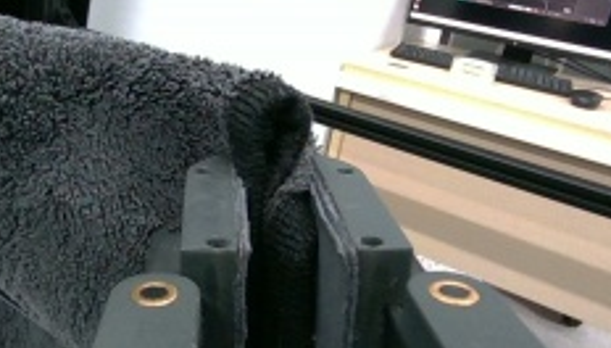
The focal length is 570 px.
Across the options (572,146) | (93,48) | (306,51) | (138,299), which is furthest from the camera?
(306,51)

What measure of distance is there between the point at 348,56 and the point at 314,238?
1.423 metres

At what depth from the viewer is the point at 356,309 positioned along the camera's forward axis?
0.257 ft

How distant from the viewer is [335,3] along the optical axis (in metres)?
1.405

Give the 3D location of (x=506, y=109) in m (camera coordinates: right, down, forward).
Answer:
(0.409, -0.134, 1.256)

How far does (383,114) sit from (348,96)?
92 mm

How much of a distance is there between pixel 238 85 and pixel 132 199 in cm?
3.1

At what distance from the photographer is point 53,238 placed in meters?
0.114

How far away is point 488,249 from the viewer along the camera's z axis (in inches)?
54.77

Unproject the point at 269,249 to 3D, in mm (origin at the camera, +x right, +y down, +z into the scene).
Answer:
(-6, 12, 89)

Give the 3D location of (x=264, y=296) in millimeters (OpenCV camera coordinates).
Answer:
(-7, 19, 90)

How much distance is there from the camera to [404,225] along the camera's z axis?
1472mm

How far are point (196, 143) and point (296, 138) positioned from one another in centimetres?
1.7

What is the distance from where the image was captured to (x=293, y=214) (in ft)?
0.295

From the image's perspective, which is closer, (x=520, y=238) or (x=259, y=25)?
(x=520, y=238)

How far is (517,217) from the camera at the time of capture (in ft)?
4.406

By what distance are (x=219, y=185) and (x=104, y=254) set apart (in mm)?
35

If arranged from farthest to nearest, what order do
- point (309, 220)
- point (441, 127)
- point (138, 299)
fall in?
point (441, 127) → point (309, 220) → point (138, 299)

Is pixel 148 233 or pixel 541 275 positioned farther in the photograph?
pixel 541 275

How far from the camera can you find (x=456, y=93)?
129.5cm

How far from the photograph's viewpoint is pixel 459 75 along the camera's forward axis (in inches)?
55.50

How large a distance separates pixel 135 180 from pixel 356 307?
4.8 centimetres
